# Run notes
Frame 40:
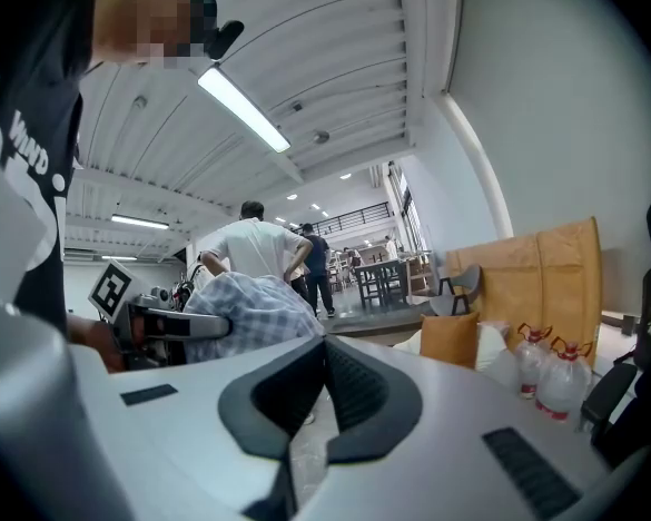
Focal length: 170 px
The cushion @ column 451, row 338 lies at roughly 0.75 metres from the camera.
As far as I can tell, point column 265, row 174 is 2.47 metres from the camera.
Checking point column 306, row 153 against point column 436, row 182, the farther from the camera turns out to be point column 306, row 153.
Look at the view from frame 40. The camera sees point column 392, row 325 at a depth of 1.99 metres.
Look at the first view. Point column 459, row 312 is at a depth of 1.29 metres.
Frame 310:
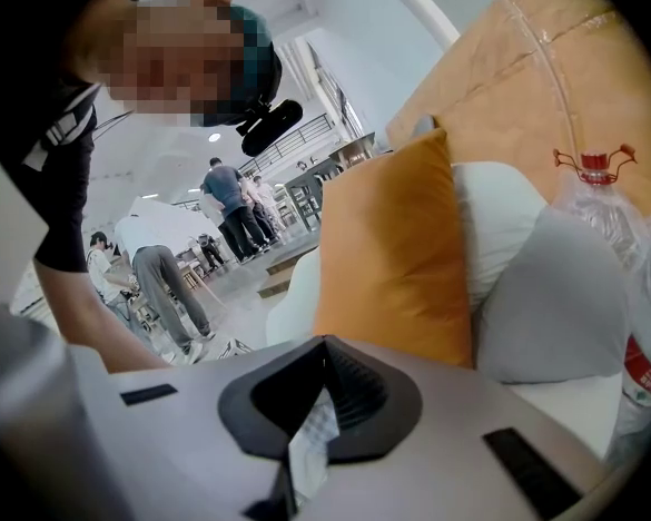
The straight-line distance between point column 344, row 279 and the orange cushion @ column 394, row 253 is 0.12 metres.
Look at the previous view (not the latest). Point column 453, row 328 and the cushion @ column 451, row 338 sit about 0.06 metres from each other.
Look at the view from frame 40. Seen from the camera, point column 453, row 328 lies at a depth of 0.77 metres.
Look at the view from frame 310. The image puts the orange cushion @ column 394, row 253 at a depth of 0.27 metres.
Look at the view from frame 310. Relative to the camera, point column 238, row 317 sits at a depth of 1.63 metres.
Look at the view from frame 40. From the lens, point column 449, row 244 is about 1.96 metres away.
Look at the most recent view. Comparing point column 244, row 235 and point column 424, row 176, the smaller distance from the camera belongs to point column 424, row 176.
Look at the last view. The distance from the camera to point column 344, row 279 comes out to 0.34 metres.
